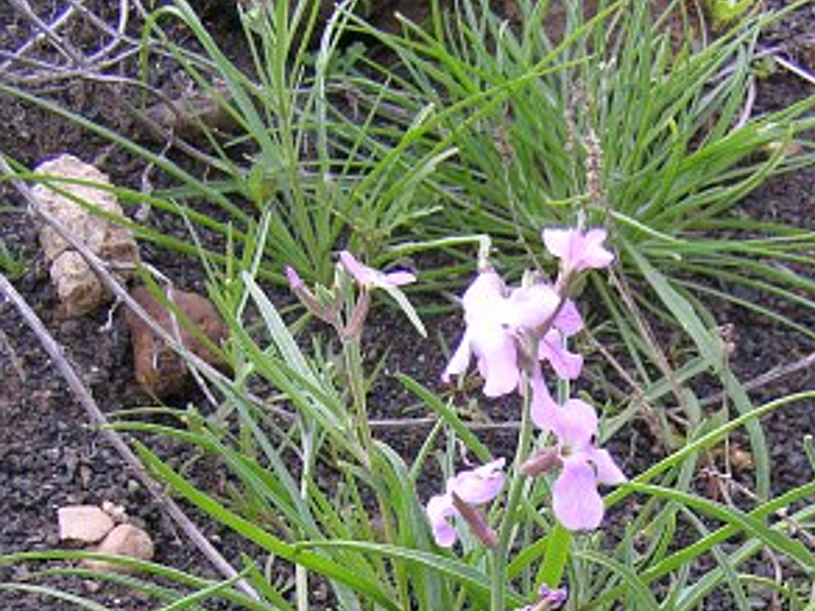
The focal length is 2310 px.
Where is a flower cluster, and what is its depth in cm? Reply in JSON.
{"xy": [565, 425], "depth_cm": 38.9}
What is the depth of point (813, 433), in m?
0.68
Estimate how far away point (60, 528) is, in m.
0.59
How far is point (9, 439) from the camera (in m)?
0.62
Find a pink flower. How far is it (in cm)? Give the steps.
Position in the image: (573, 458)
Edge pixels: (540, 378), (593, 528)
Apparent span = √((593 − 540)² + (528 − 378)²) = 159 px
Physical span ≈ 2.7 cm
Depth = focal length × physical span ÷ apparent span = 2310 × 2.7 ÷ 159 = 39.2 cm
